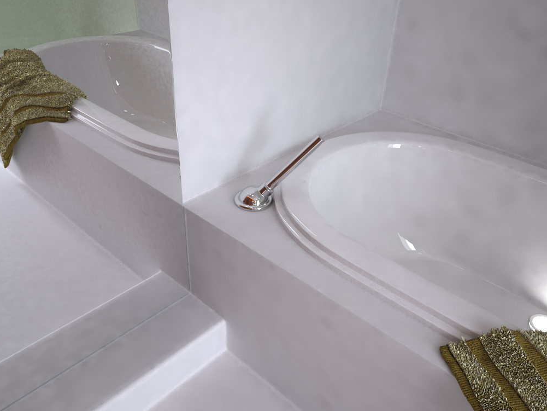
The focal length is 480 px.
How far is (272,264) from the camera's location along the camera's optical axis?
1173mm

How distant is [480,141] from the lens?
1.78 meters

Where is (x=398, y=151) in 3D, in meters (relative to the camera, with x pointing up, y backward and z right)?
(0.19, -1.71, 0.44)

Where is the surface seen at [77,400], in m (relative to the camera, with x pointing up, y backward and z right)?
(-0.48, -1.20, -0.49)

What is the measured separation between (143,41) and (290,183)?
1.89 feet

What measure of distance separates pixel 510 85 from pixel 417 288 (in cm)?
96

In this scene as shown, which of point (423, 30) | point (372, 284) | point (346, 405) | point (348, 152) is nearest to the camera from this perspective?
point (372, 284)

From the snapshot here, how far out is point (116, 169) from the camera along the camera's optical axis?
113 centimetres

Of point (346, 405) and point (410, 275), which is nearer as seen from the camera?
point (410, 275)

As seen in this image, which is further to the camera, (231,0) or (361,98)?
(361,98)

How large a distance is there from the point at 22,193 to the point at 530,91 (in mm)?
1537

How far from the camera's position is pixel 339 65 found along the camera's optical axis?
1678 mm

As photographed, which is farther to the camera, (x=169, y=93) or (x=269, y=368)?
(x=269, y=368)

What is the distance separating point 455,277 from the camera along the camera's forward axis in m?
1.73

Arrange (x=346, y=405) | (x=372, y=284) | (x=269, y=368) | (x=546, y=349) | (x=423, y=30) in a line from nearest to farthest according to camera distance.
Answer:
1. (x=546, y=349)
2. (x=372, y=284)
3. (x=346, y=405)
4. (x=269, y=368)
5. (x=423, y=30)

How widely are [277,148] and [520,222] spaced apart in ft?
2.73

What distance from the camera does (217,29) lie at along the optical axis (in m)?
1.22

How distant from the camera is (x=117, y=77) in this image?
3.41 ft

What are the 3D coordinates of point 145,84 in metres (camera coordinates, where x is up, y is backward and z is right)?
(0.27, -1.10, -0.29)

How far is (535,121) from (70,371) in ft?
5.33

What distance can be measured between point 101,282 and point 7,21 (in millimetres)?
652

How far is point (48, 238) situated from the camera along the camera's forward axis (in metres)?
1.07

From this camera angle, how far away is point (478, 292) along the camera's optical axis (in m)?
1.67
